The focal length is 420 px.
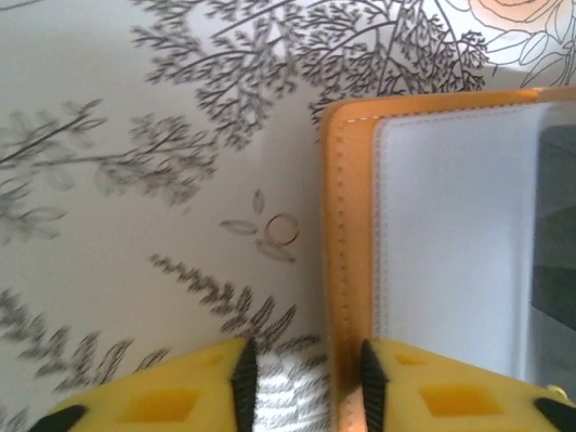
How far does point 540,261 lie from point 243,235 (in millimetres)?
76

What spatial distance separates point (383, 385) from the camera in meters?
0.071

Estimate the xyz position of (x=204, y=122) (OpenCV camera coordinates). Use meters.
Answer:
(-0.017, -0.019, 0.086)

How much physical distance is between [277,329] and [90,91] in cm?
6.5

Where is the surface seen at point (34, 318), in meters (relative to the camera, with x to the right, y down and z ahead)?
(-0.050, 0.020, 0.085)

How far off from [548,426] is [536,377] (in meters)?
0.069

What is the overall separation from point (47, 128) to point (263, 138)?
1.62 inches

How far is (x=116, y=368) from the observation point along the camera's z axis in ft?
0.301

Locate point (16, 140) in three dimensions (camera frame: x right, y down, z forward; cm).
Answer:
(-4.9, -1.4, 7.7)

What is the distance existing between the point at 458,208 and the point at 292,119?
0.142 ft

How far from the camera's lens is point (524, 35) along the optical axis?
0.339 ft

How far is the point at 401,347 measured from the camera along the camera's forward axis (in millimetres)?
83

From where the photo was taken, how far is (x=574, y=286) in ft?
0.340

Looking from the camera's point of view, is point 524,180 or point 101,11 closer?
point 101,11

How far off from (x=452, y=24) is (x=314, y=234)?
0.060m

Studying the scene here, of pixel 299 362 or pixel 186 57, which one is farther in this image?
pixel 299 362

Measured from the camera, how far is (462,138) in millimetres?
95

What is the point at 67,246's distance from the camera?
0.084m

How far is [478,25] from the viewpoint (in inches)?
3.90

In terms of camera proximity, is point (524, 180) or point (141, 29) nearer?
point (141, 29)

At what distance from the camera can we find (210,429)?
5.9 centimetres
